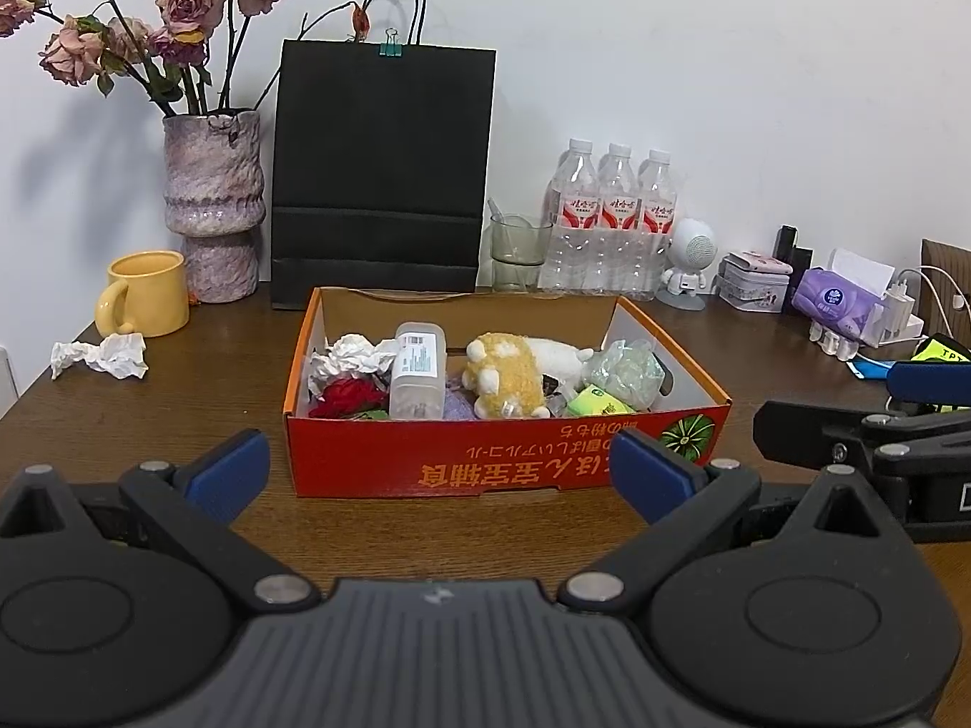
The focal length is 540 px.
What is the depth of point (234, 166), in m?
0.59
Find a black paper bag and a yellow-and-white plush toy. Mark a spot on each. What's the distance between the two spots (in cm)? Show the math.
Black paper bag: pixel (383, 166), depth ≈ 61.1 cm
Yellow-and-white plush toy: pixel (515, 370), depth ≈ 43.6 cm
Difference across the image ≈ 25.1 cm
Depth difference = 61.1 - 43.6 = 17.5 cm
Total distance = sqrt(difference across the image^2 + depth difference^2) = sqrt(25.1^2 + 17.5^2) = 30.6 cm
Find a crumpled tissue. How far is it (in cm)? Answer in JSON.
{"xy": [355, 354], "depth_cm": 40.6}
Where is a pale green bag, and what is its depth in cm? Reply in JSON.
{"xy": [630, 370], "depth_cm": 46.0}
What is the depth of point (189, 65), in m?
0.49
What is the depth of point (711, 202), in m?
0.78
